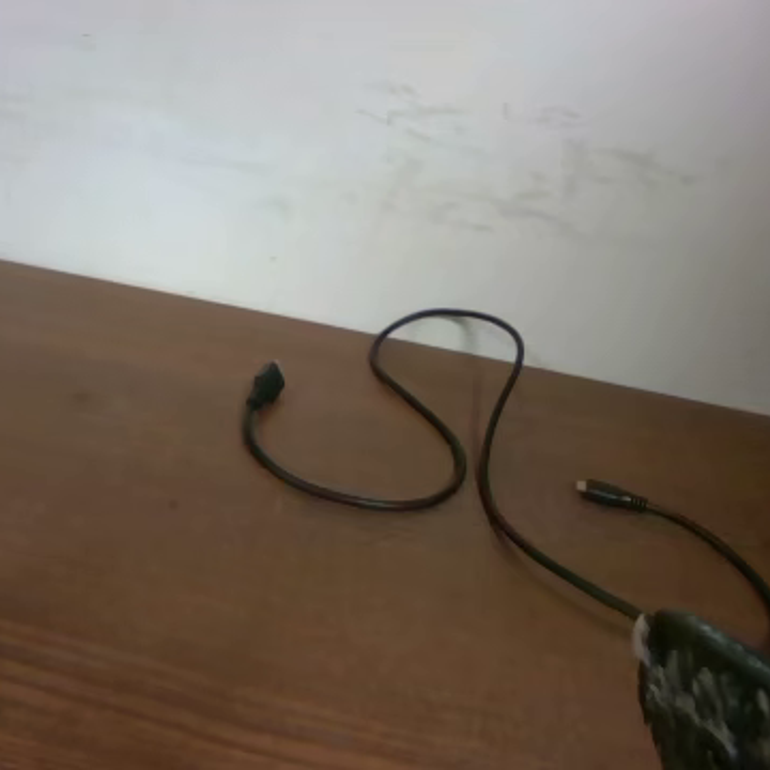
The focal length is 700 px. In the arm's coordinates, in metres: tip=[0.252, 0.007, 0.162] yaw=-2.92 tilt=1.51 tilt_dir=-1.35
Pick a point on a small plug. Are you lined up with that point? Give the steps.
Small plug: at (602, 493)
Spot straight below the gripper: below the picture
Gap right in the picture ≈ 0.215 m
Gap up in the picture ≈ 0.304 m
Picture right, in the arm's axes = (cos(yaw), sin(yaw)) = (cos(-2.92), sin(-2.92)) = (-0.976, -0.220)
Picture up, in the arm's axes = (-sin(yaw), cos(yaw)) = (0.220, -0.976)
Move = gap right × picture right + gap up × picture up = 0.215 × (-0.976, -0.220) + 0.304 × (0.220, -0.976) = (-0.143, -0.344) m
Goal = tip + move = (0.252, 0.007) + (-0.143, -0.344) = (0.109, -0.337) m
Length of the move = √((-0.143)² + (-0.344)²) = 0.373 m
Lined up (within 0.02 m)? 0.373 ≥ 0.02, so no
